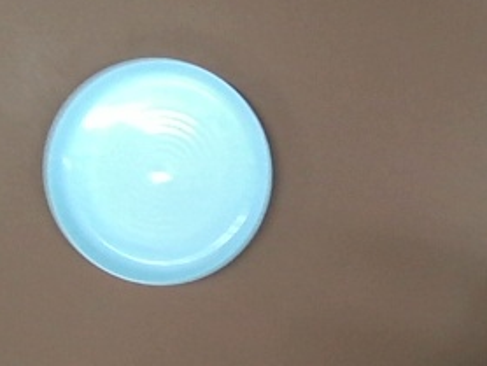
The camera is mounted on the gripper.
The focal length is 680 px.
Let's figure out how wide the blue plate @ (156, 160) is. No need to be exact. around 19 cm
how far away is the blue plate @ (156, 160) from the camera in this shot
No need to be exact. around 57 cm
